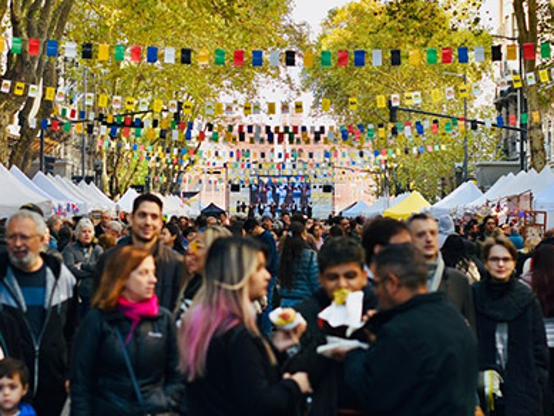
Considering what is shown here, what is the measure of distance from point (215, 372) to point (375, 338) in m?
0.57

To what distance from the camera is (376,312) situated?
217 inches

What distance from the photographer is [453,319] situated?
5.40 m

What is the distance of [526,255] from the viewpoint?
15180mm

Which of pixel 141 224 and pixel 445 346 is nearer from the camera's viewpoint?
pixel 445 346

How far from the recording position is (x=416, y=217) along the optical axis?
872 centimetres

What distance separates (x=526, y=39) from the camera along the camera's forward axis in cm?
3508

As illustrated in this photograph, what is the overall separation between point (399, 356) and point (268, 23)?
41964mm

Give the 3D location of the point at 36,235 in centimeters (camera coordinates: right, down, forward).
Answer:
(-122, 14, 795)

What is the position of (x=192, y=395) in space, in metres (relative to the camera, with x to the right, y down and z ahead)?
(-0.30, 0.67, 5.59)

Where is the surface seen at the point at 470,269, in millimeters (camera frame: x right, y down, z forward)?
(1344, 430, 10898)

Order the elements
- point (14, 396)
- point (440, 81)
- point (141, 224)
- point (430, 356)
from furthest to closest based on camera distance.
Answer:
point (440, 81)
point (141, 224)
point (14, 396)
point (430, 356)

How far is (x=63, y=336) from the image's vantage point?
7.87 metres

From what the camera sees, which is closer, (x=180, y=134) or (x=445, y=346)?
(x=445, y=346)

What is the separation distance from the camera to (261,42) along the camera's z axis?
51.1m

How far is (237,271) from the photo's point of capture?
5579 mm

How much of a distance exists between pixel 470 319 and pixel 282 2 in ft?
136

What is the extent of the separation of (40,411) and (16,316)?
1.64ft

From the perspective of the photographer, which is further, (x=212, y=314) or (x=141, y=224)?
(x=141, y=224)

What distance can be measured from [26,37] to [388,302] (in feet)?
92.8

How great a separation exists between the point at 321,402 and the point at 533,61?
31.1 m

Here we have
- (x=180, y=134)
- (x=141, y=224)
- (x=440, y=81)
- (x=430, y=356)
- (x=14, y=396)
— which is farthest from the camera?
(x=440, y=81)

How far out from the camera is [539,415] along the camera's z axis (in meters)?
7.87
